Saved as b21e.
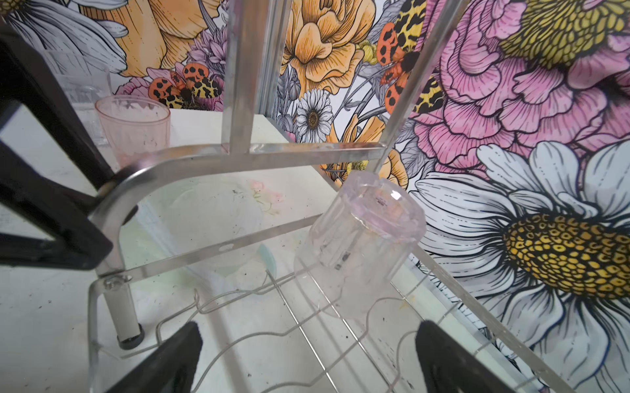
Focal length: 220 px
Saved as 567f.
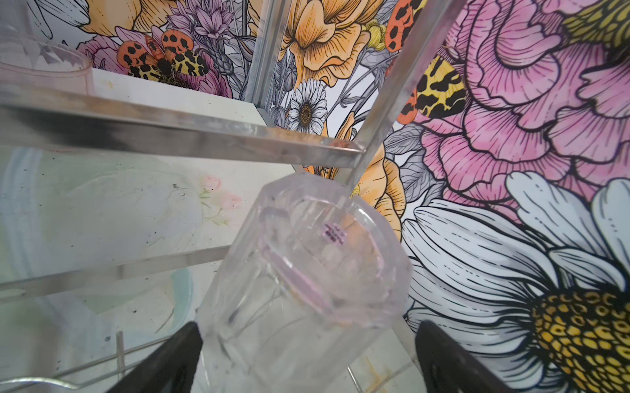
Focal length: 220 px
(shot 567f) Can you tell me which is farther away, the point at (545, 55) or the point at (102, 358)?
The point at (545, 55)
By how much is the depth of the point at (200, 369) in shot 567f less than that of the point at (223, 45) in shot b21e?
13.8 in
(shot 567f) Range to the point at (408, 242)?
10.5 in
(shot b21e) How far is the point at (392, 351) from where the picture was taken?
9.1 in
